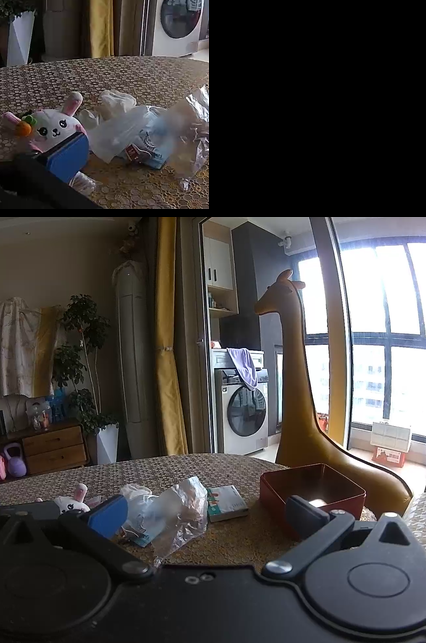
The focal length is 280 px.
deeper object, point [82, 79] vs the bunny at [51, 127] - point [82, 79]
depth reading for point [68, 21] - 187cm
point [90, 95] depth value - 64cm
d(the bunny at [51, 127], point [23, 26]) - 159cm
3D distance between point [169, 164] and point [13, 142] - 27cm
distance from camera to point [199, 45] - 247cm
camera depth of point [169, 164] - 42cm
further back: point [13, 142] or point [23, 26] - point [23, 26]
